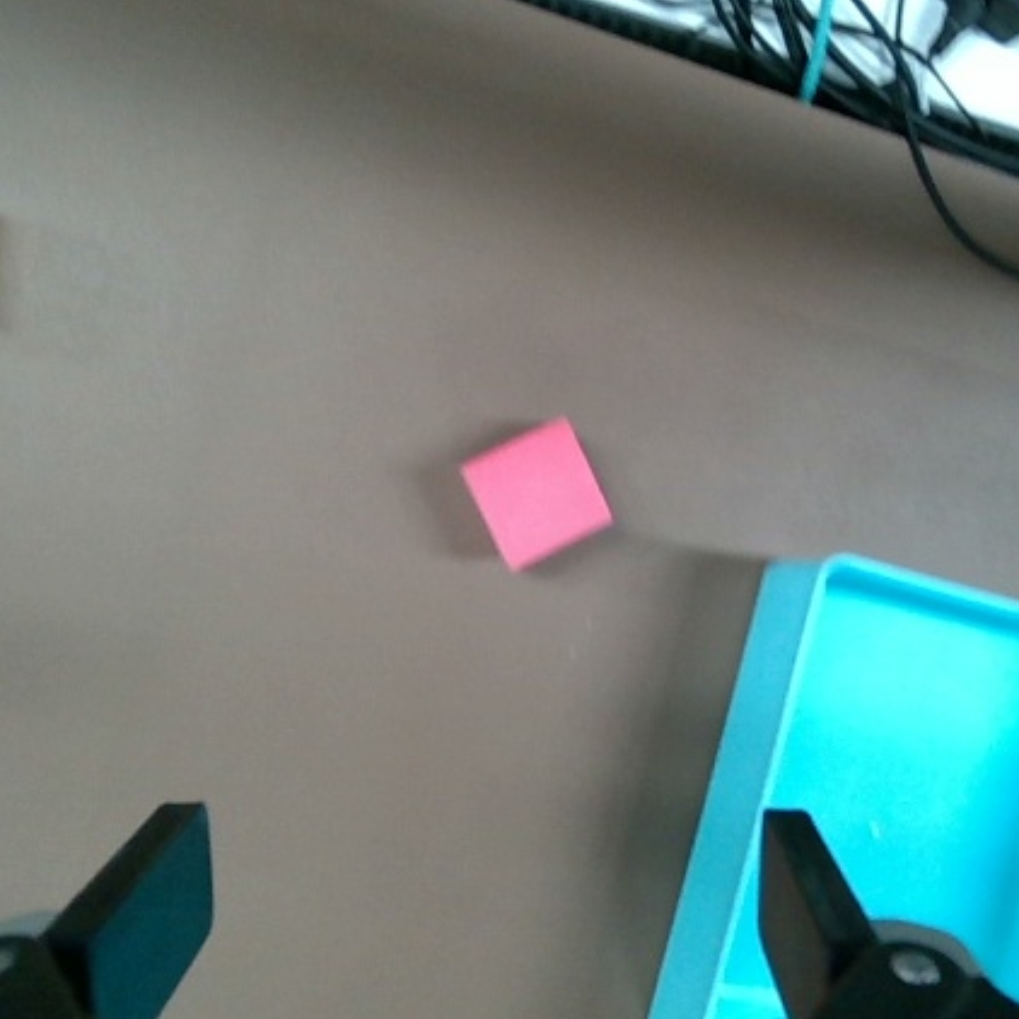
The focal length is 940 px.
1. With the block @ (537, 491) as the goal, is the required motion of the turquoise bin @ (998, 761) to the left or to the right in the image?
left
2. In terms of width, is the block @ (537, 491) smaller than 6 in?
yes
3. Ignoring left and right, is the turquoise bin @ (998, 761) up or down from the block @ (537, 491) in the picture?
down
